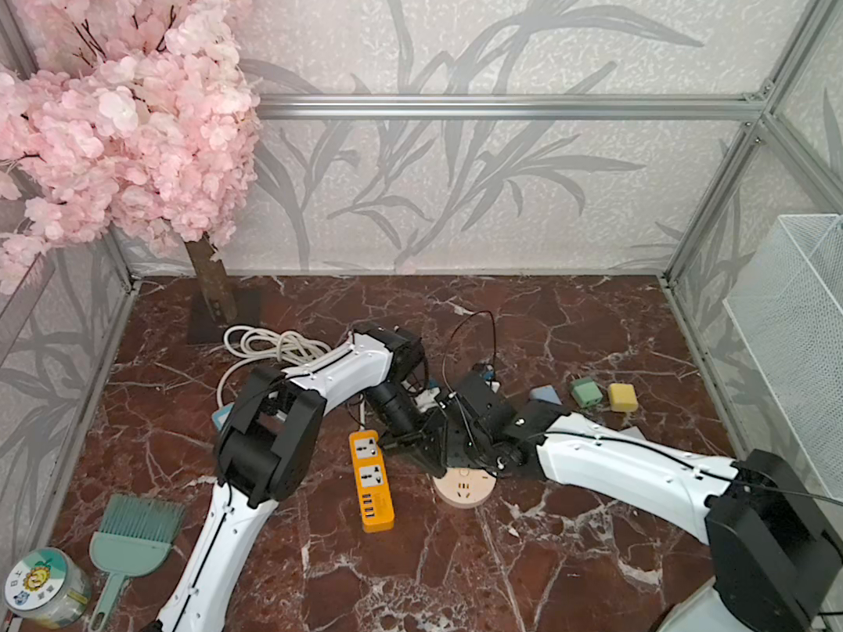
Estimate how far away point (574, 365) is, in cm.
108.3
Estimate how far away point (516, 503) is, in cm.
91.4
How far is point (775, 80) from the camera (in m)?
0.926
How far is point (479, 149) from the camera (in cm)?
105.2
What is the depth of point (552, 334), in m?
1.130
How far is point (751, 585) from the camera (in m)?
0.452
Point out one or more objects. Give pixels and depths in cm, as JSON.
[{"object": "white cable of blue strip", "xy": [251, 344], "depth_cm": 109.8}, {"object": "green dustpan brush", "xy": [135, 536], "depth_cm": 87.5}, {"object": "round tape tin", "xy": [49, 587], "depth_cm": 75.2}, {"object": "pink cherry blossom tree", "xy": [133, 118], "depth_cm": 59.0}]
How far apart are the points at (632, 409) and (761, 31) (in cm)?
62.9
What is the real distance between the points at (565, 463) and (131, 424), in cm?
74.8
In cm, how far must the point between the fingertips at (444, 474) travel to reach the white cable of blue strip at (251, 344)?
44.2
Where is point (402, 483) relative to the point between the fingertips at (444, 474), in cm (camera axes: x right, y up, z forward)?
-6.3, -2.3, 3.1
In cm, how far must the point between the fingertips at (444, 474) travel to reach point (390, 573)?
16.7
